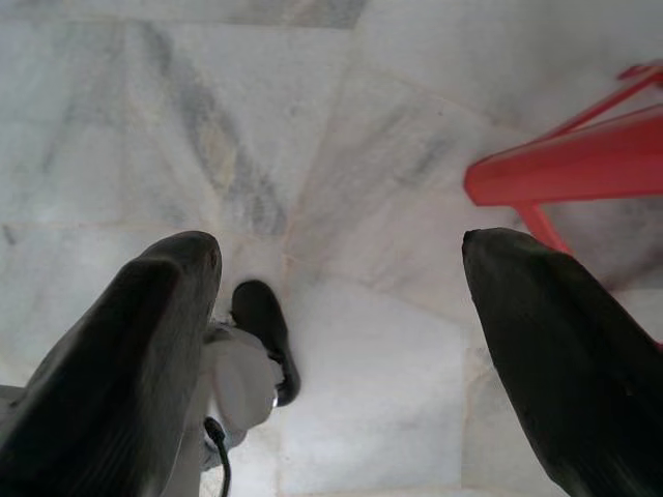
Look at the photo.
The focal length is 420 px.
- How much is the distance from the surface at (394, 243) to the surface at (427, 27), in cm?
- 33.7 centimetres
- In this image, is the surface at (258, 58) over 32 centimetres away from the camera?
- yes
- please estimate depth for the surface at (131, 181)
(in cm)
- 64.6 centimetres
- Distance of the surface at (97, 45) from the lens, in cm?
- 64.0 centimetres
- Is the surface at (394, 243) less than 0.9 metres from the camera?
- yes
